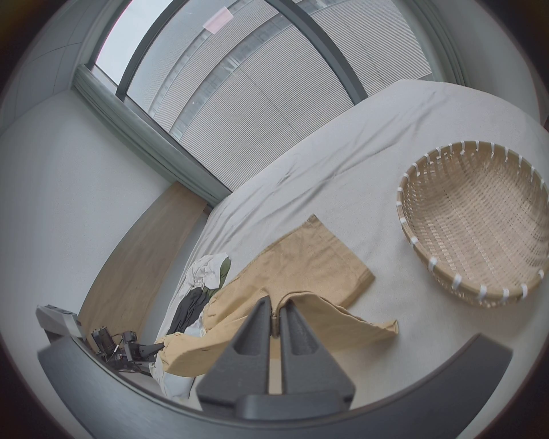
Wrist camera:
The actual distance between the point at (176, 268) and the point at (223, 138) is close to 1115mm.
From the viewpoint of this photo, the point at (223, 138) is 1130mm away.
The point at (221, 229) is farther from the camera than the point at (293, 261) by 518mm.
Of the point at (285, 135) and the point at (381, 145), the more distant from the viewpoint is the point at (285, 135).
